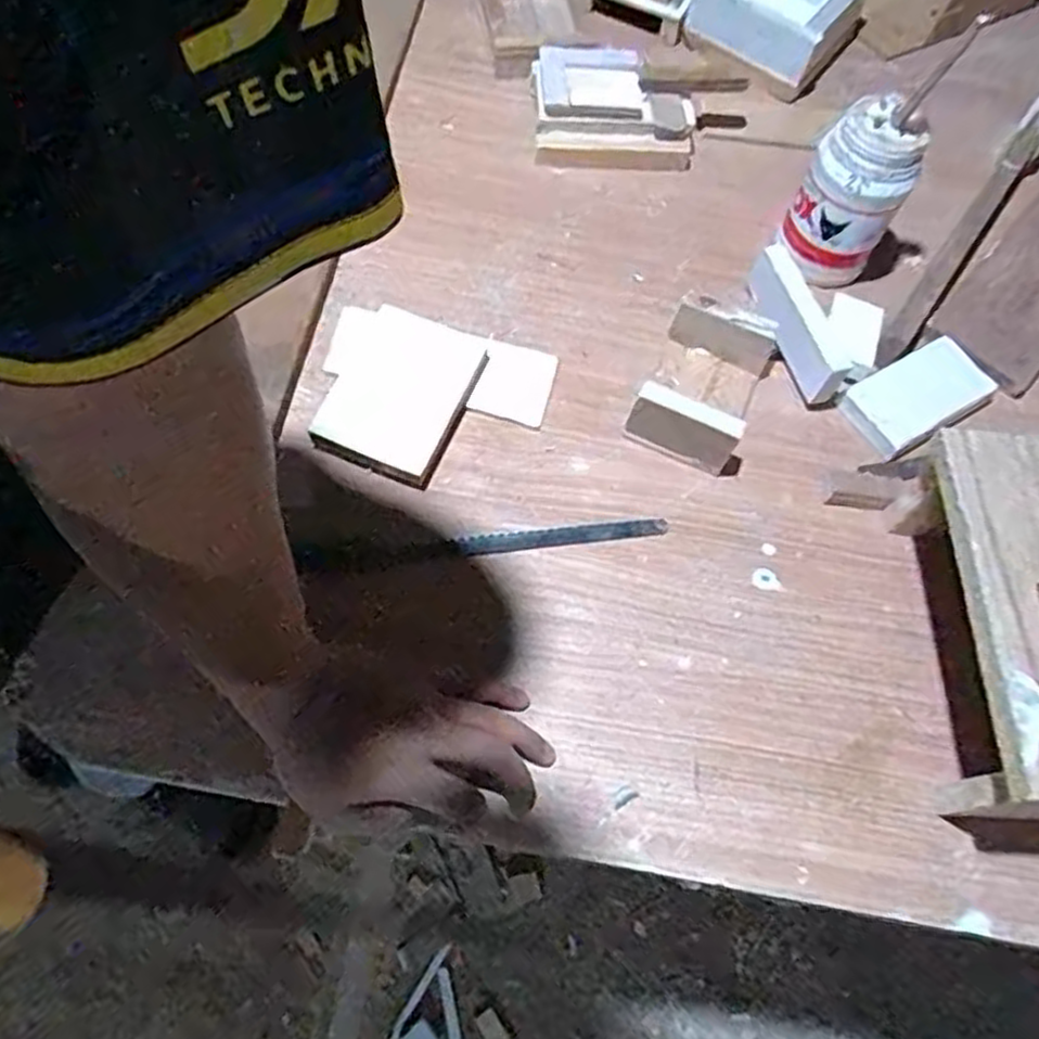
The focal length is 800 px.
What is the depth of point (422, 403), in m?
0.594
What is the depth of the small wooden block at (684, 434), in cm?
58.9
